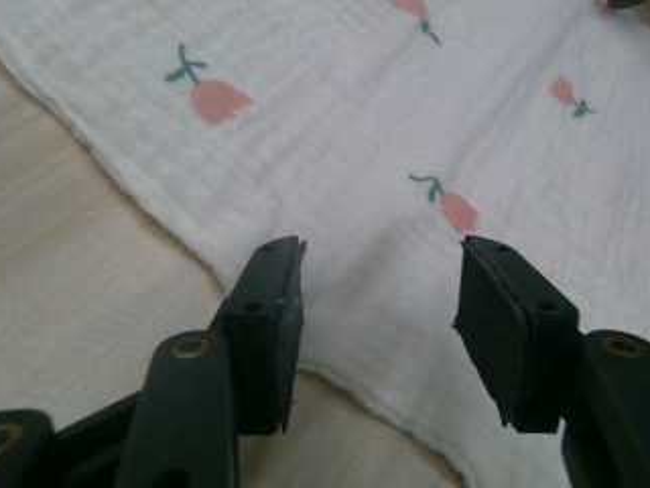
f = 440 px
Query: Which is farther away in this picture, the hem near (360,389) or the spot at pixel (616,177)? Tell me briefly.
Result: The spot at pixel (616,177) lies farther out.
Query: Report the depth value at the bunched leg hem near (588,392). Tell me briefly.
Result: I can't tell, because I don't see any bunched leg hem.
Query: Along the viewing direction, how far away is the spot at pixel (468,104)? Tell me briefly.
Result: The depth is 174 mm.
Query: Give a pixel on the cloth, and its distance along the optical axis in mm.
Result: (397,123), 156 mm
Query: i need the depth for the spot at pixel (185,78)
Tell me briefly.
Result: 134 mm from the camera.
